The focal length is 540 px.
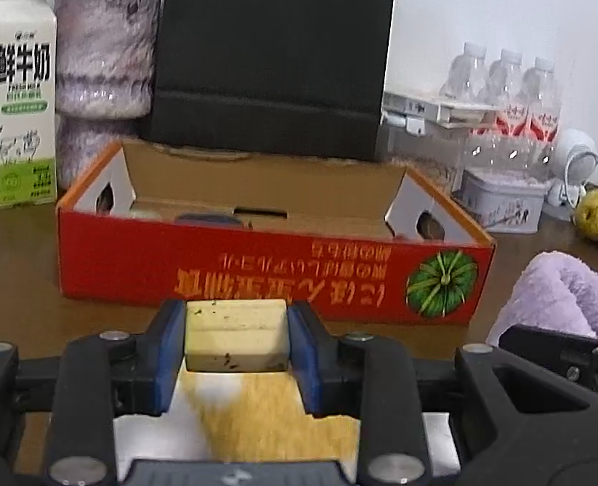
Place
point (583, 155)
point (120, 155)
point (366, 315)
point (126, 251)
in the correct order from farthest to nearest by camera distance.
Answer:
point (583, 155)
point (120, 155)
point (366, 315)
point (126, 251)

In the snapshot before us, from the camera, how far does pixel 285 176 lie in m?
0.59

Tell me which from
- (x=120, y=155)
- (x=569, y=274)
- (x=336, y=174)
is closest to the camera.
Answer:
(x=569, y=274)

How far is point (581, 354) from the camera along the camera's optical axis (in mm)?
169

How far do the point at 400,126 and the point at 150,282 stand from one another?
358mm

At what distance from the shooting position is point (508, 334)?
0.20 meters

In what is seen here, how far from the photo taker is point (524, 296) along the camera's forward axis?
21.5 centimetres

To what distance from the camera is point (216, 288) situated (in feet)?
1.27

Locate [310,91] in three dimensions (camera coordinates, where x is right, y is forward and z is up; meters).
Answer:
(0.014, 0.582, 0.167)

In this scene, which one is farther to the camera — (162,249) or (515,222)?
(515,222)

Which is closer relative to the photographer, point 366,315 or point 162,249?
point 162,249

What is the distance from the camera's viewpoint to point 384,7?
1.803 feet

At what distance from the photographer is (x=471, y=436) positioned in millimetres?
84

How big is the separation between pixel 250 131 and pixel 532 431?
54.7 centimetres

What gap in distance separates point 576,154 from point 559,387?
743mm

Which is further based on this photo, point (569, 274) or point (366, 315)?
point (366, 315)

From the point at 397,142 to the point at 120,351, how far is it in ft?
1.85

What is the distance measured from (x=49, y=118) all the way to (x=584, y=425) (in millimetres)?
566

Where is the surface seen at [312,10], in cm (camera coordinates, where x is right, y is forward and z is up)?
(1.8, 55.0, 25.0)

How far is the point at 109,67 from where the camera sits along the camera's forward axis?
0.52 meters

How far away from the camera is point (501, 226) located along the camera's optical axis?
659 millimetres

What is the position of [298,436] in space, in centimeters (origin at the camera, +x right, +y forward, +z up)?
(0.1, 21.6, -8.1)

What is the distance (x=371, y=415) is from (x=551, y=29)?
811mm
